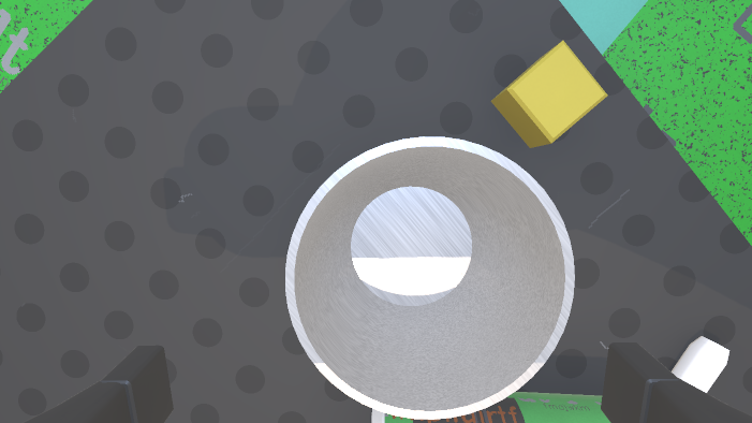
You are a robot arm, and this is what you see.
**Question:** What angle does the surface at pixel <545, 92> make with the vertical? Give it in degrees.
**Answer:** 90

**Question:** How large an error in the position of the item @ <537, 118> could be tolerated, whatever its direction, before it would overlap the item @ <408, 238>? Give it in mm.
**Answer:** 30

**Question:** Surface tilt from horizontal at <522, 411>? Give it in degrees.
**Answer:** 77

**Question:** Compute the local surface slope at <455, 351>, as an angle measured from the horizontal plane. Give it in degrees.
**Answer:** 82

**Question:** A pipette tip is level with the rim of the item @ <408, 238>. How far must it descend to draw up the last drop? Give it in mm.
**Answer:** 74

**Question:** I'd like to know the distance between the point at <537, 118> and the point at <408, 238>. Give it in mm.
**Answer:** 76

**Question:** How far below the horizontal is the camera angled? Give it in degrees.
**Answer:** 86

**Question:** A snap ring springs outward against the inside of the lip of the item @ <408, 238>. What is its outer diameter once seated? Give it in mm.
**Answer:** 83

